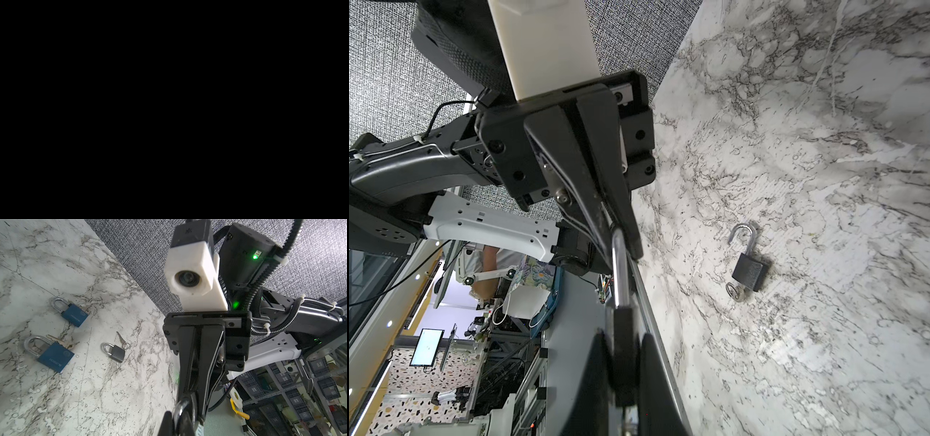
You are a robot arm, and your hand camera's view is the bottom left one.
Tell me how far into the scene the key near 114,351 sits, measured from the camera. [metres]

about 0.324 m

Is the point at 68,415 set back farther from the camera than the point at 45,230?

no

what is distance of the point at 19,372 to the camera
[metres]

about 0.196 m

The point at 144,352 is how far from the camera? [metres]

about 0.418 m

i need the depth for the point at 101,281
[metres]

about 0.430 m

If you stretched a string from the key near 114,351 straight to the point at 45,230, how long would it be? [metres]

about 0.318 m

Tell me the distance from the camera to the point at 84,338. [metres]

about 0.295 m

